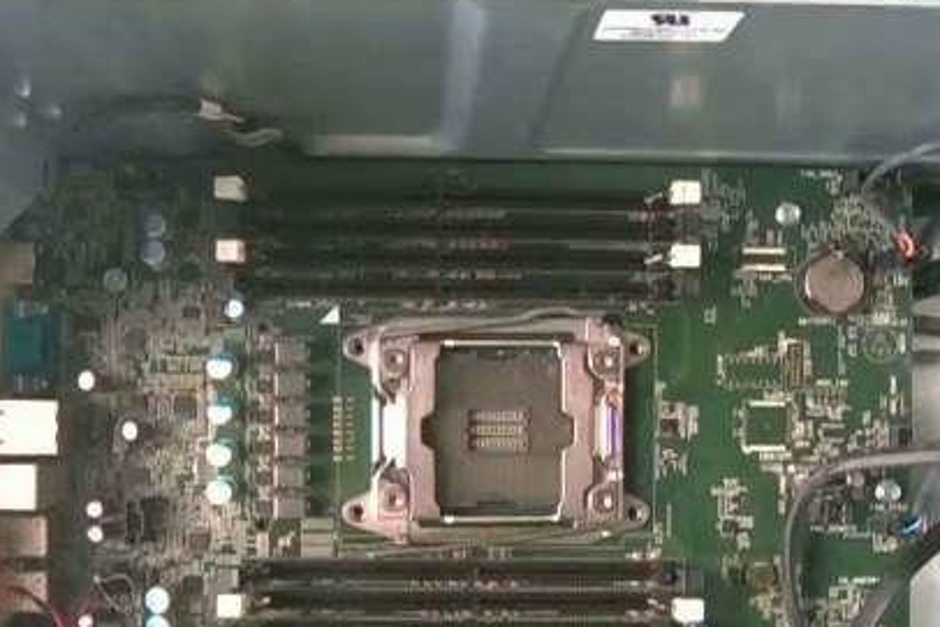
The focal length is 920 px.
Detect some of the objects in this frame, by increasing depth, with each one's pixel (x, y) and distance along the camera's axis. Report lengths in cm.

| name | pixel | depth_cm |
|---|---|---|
| black ram slot | [362, 214] | 31.1 |
| black ram slot | [350, 255] | 31.1 |
| black ram slot | [589, 572] | 31.2 |
| black ram slot | [371, 283] | 31.2 |
| black ram slot | [316, 598] | 31.3 |

